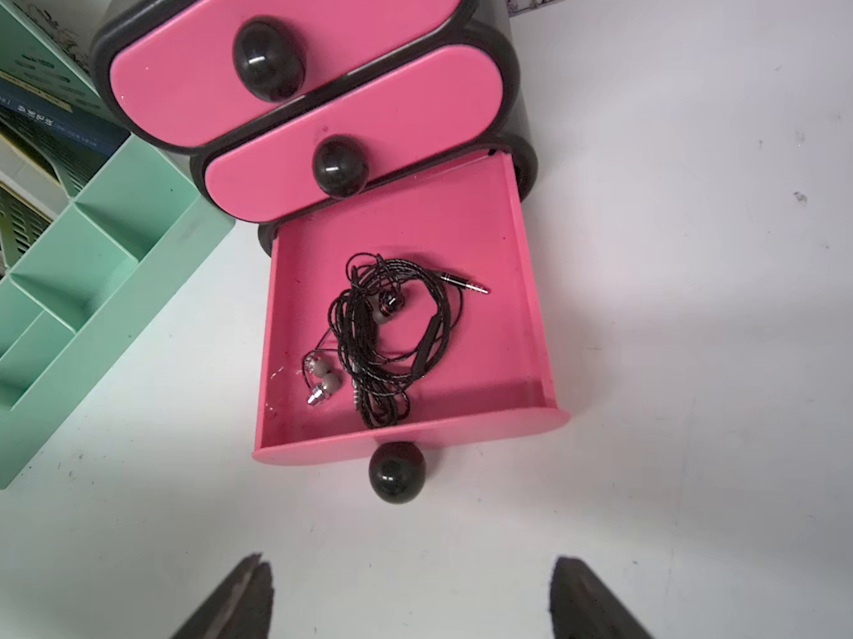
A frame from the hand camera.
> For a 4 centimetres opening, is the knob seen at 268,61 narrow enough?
yes
